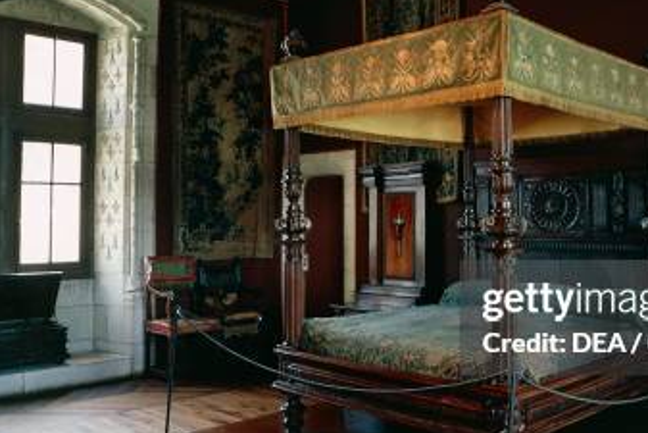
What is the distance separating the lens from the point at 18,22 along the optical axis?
6060 millimetres

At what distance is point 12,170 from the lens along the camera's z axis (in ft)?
19.8

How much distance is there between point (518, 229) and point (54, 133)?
4663 mm

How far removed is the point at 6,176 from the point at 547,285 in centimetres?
445

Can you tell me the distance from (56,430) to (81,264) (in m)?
2.03

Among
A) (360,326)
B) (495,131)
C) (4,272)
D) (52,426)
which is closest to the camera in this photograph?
(495,131)

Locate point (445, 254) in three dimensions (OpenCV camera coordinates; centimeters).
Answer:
(107, 33, 613)

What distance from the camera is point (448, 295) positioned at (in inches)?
206

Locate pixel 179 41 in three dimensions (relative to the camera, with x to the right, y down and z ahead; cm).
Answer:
(-137, -167, 666)

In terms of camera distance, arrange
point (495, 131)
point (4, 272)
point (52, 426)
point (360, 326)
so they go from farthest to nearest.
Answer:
point (4, 272) → point (52, 426) → point (360, 326) → point (495, 131)

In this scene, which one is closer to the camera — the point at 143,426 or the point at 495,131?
the point at 495,131

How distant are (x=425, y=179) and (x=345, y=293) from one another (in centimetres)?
162

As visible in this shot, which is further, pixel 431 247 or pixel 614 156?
pixel 431 247

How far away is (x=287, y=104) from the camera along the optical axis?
4055mm

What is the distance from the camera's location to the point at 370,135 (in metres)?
4.54

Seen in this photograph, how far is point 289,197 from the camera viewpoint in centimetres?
405

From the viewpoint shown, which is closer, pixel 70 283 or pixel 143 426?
pixel 143 426

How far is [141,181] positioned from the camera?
6.40 metres

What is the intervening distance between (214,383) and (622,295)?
11.2 ft

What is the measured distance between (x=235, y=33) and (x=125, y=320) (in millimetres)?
3003

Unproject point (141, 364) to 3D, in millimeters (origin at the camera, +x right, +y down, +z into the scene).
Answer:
(-1636, 1325, 6433)

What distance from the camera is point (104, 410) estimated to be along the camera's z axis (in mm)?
5269

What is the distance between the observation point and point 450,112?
465 centimetres
